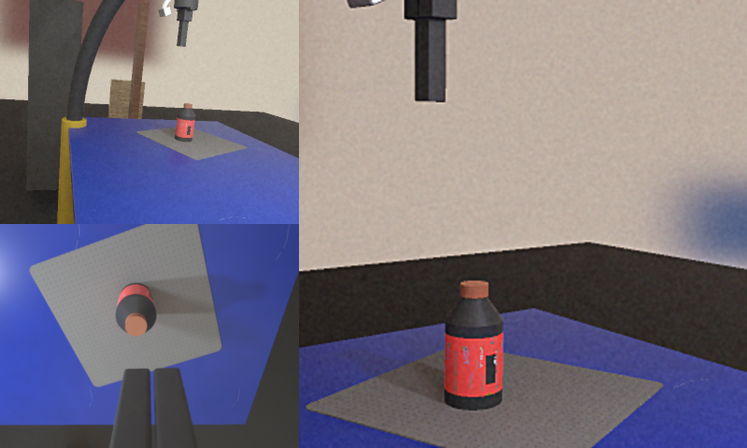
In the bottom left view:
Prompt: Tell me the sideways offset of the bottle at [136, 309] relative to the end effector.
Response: Left by 20 millimetres

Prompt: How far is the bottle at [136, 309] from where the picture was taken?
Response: 307 millimetres

